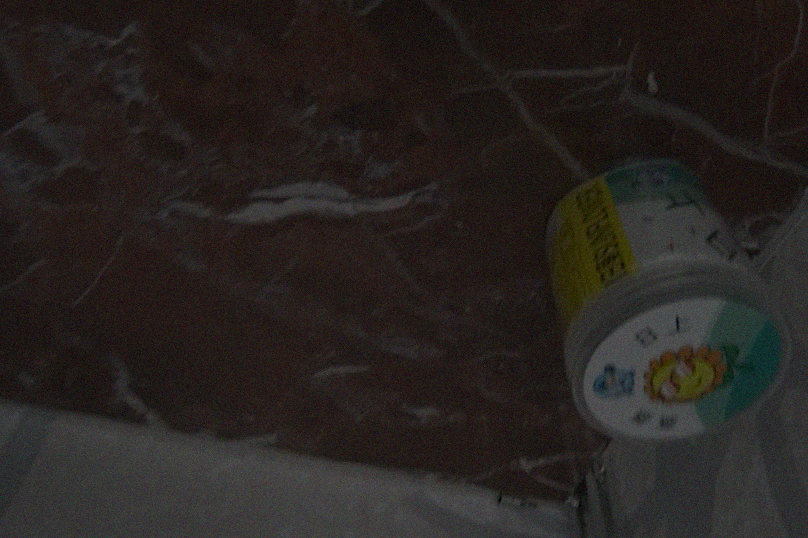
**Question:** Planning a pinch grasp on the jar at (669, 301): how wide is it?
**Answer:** approx. 76mm

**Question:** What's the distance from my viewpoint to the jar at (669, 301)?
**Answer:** approx. 213mm

